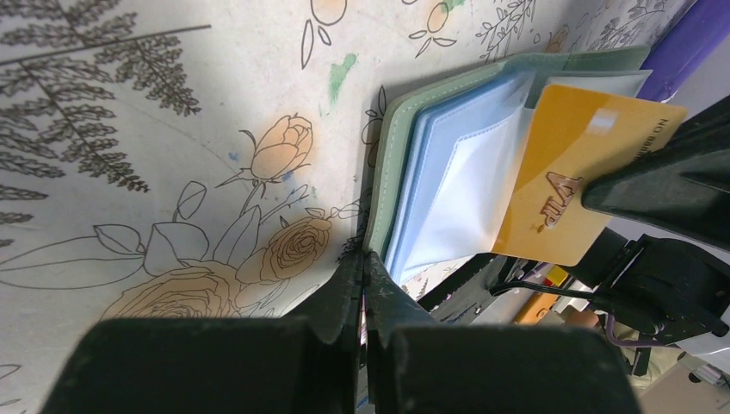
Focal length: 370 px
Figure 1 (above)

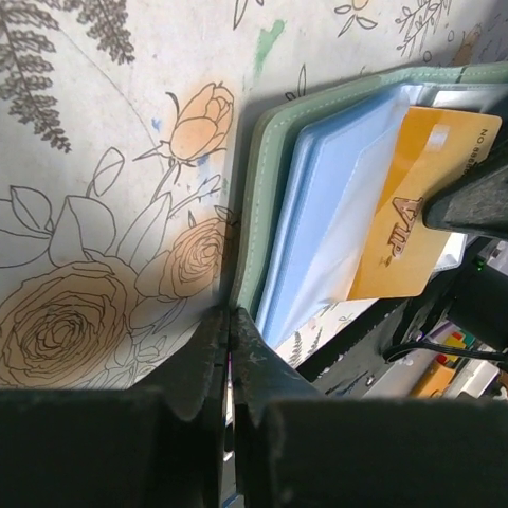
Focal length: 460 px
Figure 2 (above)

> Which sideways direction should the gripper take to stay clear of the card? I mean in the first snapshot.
Left.
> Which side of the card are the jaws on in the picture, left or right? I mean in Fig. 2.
Left.
